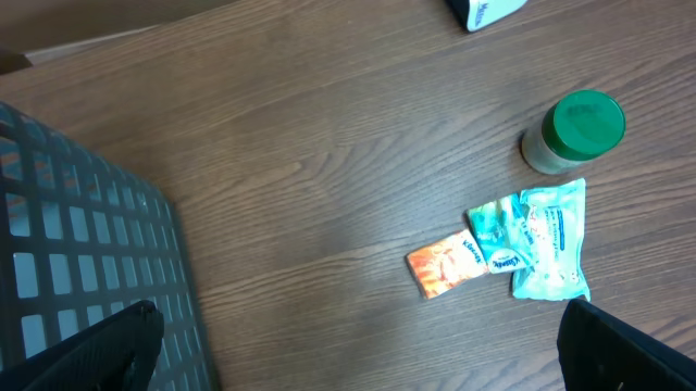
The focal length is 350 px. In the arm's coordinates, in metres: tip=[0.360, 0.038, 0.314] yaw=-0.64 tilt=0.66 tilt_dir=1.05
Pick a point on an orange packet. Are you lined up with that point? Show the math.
Orange packet: at (448, 262)
Where the gripper would land if lowered vertically: (371, 280)
Gap right in the picture ≈ 0.083 m
Gap up in the picture ≈ 0.021 m
Picture right, in the arm's axes = (cos(yaw), sin(yaw)) = (cos(-0.64), sin(-0.64)) = (0.802, -0.597)
Picture up, in the arm's axes = (-sin(yaw), cos(yaw)) = (0.597, 0.802)
Move = gap right × picture right + gap up × picture up = 0.083 × (0.802, -0.597) + 0.021 × (0.597, 0.802) = (0.079, -0.033) m
Target = tip + move = (0.360, 0.038) + (0.079, -0.033) = (0.439, 0.005) m
Distance to move = √(0.079² + (-0.033)²) = 0.086 m
Lined up (within 0.02 m)? 0.086 ≥ 0.02, so no
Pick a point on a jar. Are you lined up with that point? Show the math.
Jar: at (581, 131)
Where the gripper would land if lowered vertically: (371, 280)
Gap right in the picture ≈ 0.201 m
Gap up in the picture ≈ 0.142 m
Picture right, in the arm's axes = (cos(yaw), sin(yaw)) = (cos(-0.64), sin(-0.64)) = (0.802, -0.597)
Picture up, in the arm's axes = (-sin(yaw), cos(yaw)) = (0.597, 0.802)
Move = gap right × picture right + gap up × picture up = 0.201 × (0.802, -0.597) + 0.142 × (0.597, 0.802) = (0.246, -0.006) m
Target = tip + move = (0.360, 0.038) + (0.246, -0.006) = (0.606, 0.032) m
Distance to move = √(0.246² + (-0.006)²) = 0.246 m
Lined up (within 0.02 m)? 0.246 ≥ 0.02, so no
